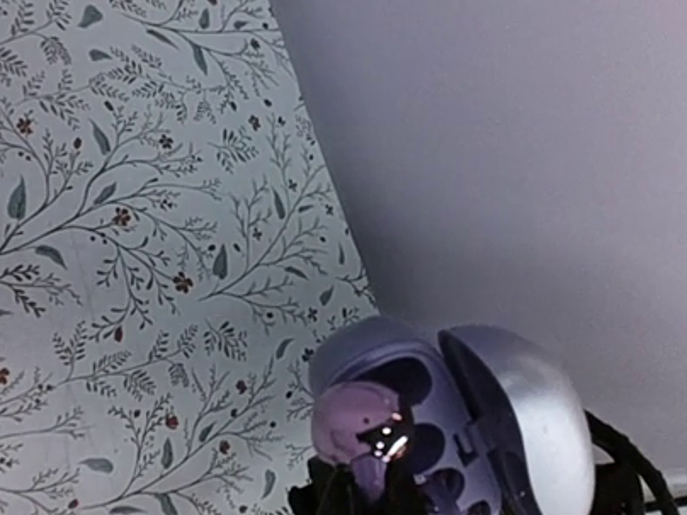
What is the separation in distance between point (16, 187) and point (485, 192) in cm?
49.0

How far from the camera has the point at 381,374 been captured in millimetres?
106

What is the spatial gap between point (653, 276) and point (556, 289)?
0.11m

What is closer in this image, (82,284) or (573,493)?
(573,493)

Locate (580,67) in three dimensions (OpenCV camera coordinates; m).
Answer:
(0.253, -0.200, 0.559)

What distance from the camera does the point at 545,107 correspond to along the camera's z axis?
0.59m

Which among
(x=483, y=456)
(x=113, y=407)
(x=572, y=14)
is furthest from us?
(x=572, y=14)

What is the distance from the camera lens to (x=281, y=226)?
1.946 ft

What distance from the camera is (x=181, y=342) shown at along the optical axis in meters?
0.46

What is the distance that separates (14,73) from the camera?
0.38 m

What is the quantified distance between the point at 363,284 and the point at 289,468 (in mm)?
245

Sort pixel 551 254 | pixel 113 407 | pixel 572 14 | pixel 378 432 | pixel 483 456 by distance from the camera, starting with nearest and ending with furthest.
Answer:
pixel 378 432
pixel 483 456
pixel 113 407
pixel 572 14
pixel 551 254

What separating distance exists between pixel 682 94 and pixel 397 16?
1.129 ft

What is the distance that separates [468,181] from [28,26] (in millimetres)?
490

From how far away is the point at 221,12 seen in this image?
23.34 inches

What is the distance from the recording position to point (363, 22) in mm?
677

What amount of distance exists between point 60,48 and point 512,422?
46.2cm

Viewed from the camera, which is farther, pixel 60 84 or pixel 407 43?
pixel 407 43

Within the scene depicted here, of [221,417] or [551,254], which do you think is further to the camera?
[551,254]

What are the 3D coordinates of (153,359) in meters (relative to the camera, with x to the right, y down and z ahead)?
(-0.147, 0.081, 0.434)

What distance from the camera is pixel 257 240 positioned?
56.1 centimetres

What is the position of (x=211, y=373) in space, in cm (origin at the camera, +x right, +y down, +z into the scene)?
(-11.0, 9.8, 47.5)

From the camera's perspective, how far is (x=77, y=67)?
42.9 cm
